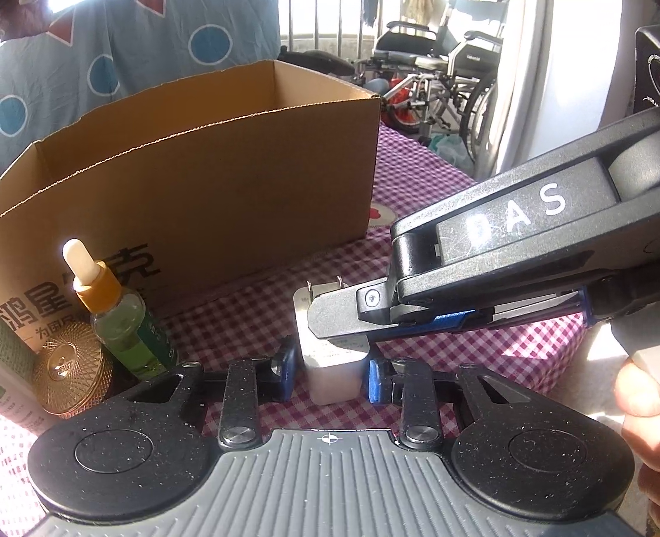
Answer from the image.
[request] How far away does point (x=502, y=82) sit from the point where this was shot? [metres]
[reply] 0.797 metres
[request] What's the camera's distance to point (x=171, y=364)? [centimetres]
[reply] 14.5 centimetres
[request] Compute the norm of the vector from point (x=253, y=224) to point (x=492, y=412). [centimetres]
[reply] 15.0 centimetres
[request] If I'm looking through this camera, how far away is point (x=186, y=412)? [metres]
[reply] 0.069 metres
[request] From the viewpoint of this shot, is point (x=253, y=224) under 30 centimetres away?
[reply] Yep
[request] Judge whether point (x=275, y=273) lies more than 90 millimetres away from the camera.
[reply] Yep
